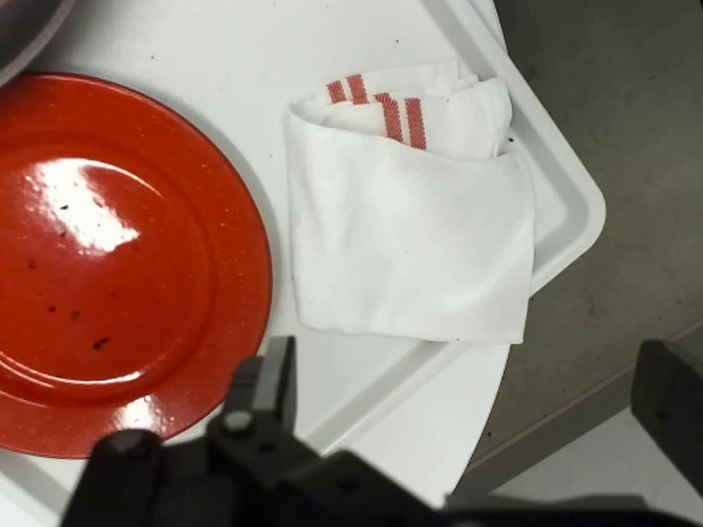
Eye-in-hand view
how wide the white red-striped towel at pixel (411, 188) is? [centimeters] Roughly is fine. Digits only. 17
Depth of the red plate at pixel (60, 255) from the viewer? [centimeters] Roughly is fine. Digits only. 41
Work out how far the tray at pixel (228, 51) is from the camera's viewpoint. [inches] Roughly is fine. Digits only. 15
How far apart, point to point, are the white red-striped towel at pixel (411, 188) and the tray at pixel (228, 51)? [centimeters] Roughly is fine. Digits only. 14
